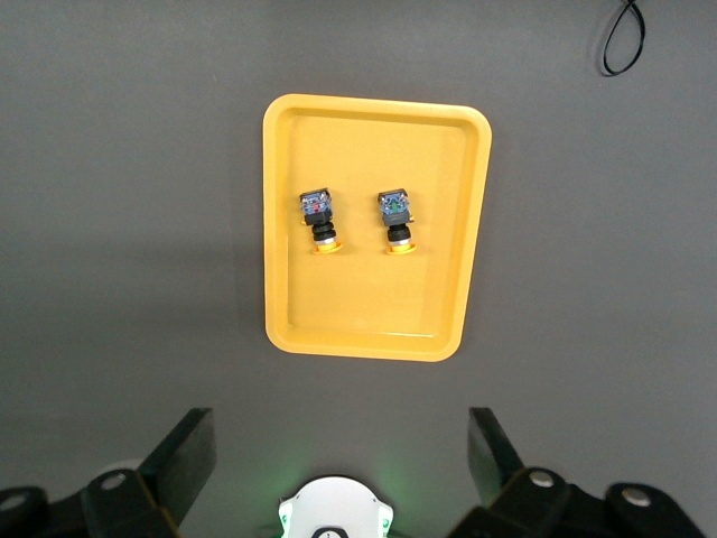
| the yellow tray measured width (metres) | 0.263 |
